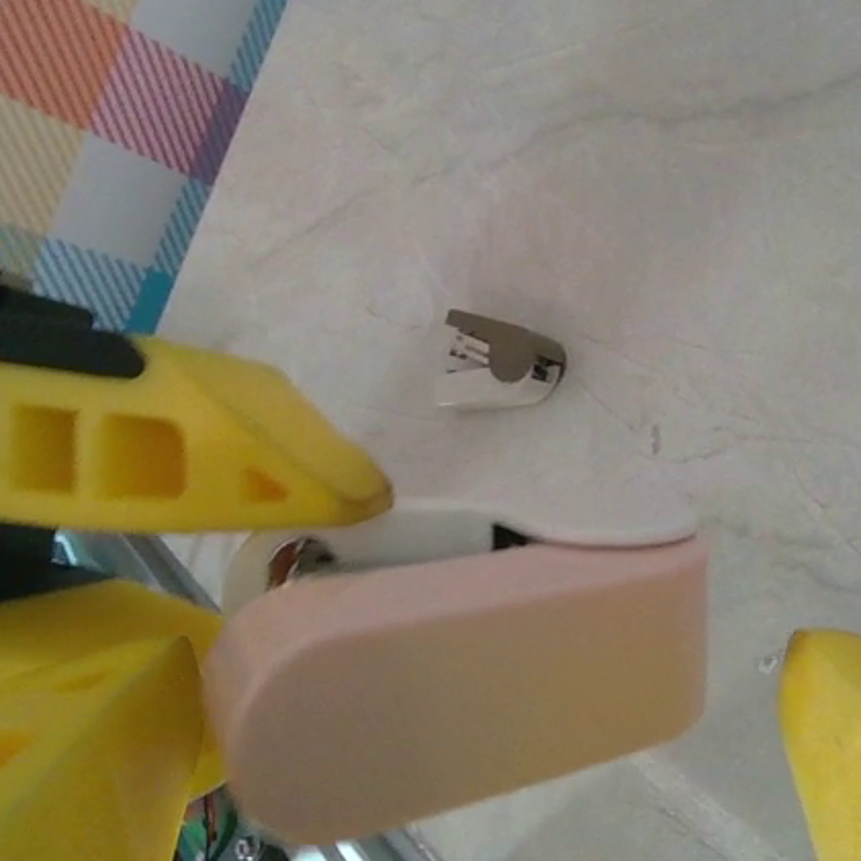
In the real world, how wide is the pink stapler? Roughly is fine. Something like 4 cm.
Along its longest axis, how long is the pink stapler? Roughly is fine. around 6 cm
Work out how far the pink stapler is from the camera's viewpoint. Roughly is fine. The camera is 8 cm from the pink stapler.
